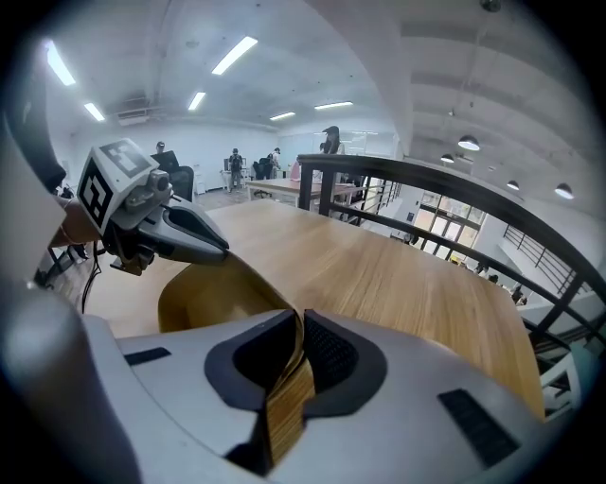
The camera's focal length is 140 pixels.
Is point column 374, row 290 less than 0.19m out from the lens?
No
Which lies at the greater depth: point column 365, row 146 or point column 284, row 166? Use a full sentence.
Given point column 365, row 146 and point column 284, row 166, the farther one from the lens is point column 284, row 166.
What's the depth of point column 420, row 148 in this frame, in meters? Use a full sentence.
Point column 420, row 148 appears at a camera distance of 4.45m.
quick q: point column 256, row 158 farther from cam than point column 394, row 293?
Yes
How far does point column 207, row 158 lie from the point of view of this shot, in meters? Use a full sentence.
The camera is separated from point column 207, row 158 by 4.37m.
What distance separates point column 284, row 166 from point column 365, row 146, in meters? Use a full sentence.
As the crow flies, point column 284, row 166 to point column 365, row 146 is 3.49m.
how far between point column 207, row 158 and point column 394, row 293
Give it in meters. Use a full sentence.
The straight-line distance between point column 207, row 158 and point column 394, row 293 is 6.38m.
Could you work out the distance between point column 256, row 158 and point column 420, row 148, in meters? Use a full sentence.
The estimated distance from point column 420, row 148 to point column 256, row 158 is 7.26m.
